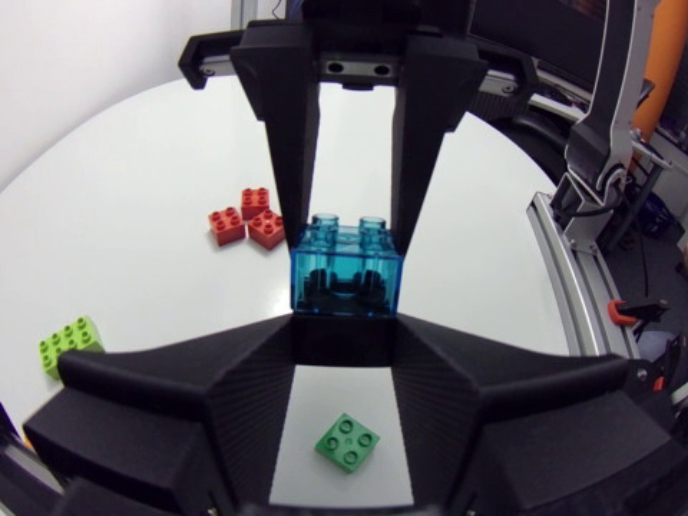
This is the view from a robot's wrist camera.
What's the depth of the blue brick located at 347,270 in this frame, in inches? 3.7 in
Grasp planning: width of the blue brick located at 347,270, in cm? 3.3 cm
